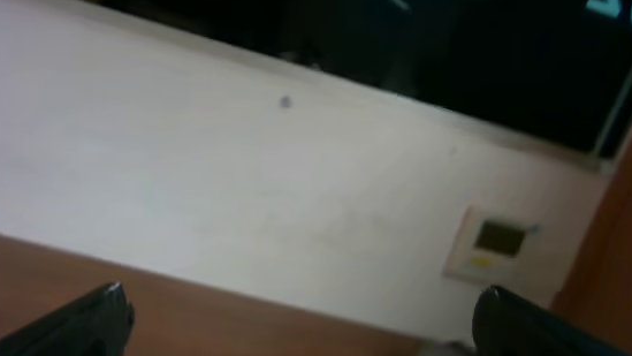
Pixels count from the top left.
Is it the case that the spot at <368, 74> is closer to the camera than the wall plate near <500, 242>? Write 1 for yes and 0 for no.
1
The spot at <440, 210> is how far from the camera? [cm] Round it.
Approx. 64 cm.
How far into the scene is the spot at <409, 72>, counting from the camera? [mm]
Approx. 560 mm.
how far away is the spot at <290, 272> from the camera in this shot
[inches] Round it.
Approx. 26 in.
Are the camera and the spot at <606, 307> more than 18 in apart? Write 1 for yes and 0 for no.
1
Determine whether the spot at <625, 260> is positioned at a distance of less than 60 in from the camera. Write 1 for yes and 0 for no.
1
